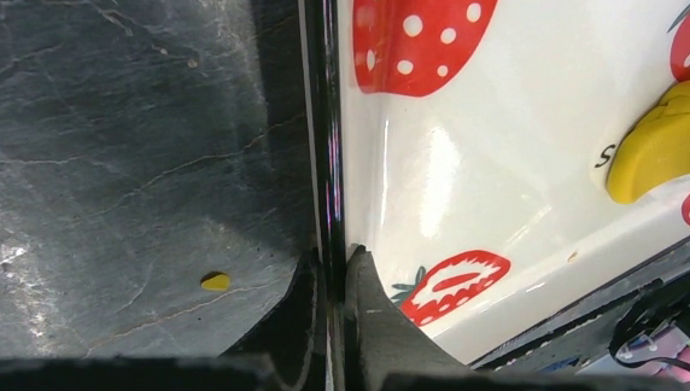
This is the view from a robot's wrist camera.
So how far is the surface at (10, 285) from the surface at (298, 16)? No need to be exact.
82 mm
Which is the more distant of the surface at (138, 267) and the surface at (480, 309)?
the surface at (480, 309)
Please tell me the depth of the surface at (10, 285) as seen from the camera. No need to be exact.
109 mm
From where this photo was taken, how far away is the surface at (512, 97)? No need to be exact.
148 mm
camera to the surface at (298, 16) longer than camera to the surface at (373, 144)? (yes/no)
no
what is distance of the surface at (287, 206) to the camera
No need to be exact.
135 mm
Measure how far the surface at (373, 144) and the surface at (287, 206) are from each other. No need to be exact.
27 mm
